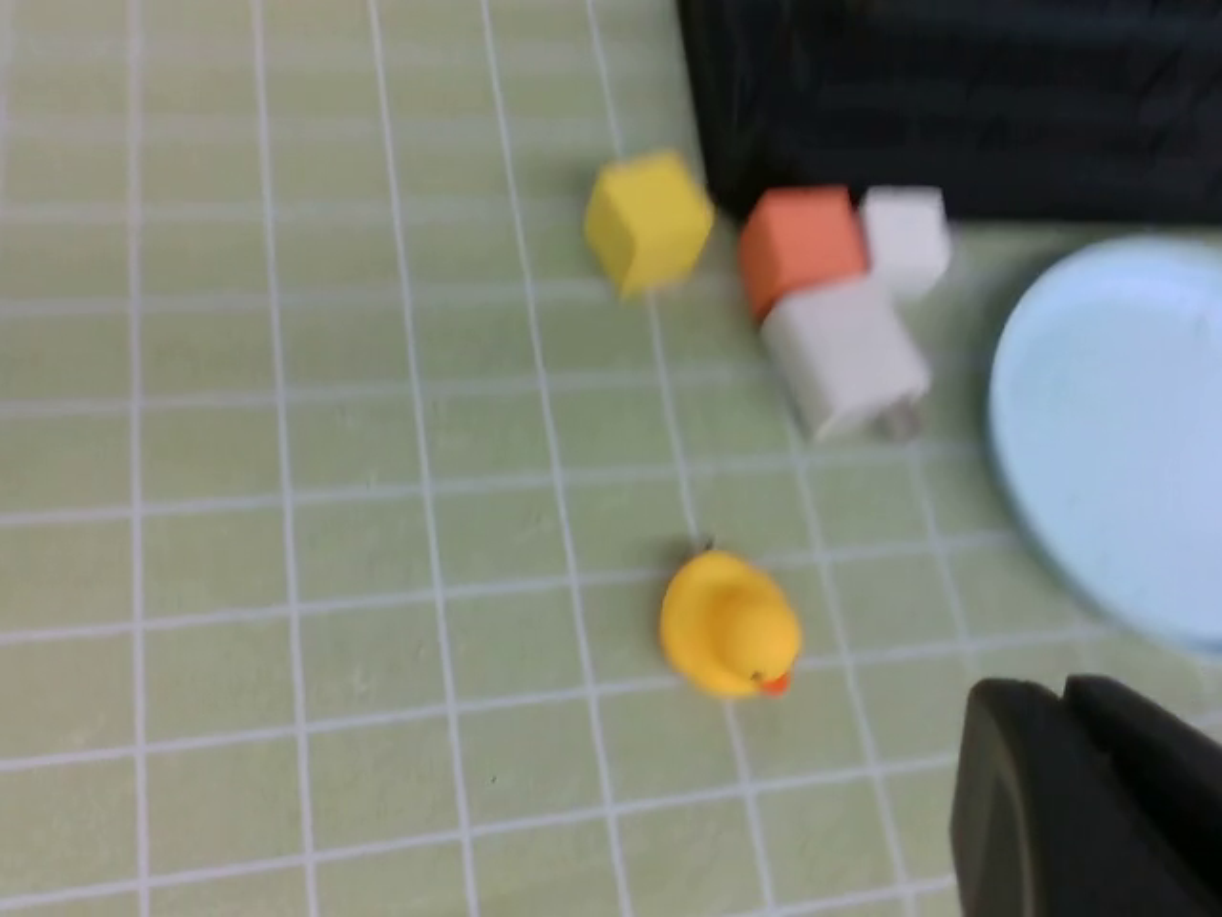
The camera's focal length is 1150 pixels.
In this image, the depth of the orange block is roughly 446 mm.
For the yellow duck, the width is 46 mm.
From the plate at [1104, 386] to the yellow duck at [732, 631] it is 221 mm.
